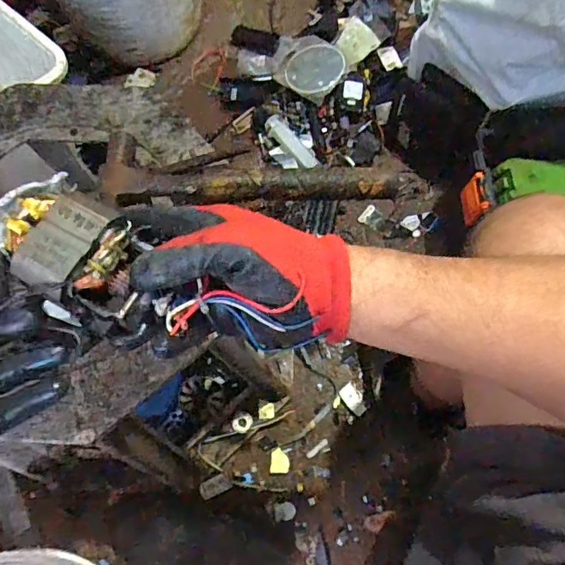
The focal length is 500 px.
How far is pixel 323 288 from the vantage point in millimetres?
299

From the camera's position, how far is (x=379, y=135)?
36.59 inches

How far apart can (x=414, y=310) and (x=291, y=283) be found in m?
0.07

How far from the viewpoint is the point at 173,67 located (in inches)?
40.55

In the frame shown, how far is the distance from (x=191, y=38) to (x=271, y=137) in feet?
1.01

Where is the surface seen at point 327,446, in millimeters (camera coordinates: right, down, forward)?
(71, 255, 783)

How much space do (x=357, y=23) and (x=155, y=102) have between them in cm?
54.5

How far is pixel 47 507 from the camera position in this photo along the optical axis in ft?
2.49

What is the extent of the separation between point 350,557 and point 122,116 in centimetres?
67.5

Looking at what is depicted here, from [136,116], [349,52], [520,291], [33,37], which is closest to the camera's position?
[520,291]

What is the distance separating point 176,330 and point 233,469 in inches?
20.57

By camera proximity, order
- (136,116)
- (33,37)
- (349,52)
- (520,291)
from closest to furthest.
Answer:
(520,291)
(136,116)
(33,37)
(349,52)

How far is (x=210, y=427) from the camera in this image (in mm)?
762

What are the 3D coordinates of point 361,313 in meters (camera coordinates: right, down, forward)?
(0.048, 0.019, 0.302)

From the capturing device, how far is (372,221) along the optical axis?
88.8cm

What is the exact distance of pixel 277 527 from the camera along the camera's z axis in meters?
0.75

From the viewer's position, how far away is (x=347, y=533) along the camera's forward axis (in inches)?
29.38

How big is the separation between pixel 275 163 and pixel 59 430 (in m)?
0.63

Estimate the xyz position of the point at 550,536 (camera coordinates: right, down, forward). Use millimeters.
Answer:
(179, 169, 335)

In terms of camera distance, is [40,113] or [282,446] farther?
[282,446]

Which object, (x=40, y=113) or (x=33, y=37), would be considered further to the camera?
(x=33, y=37)

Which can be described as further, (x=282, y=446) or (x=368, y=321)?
(x=282, y=446)

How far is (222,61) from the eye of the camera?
40.34 inches
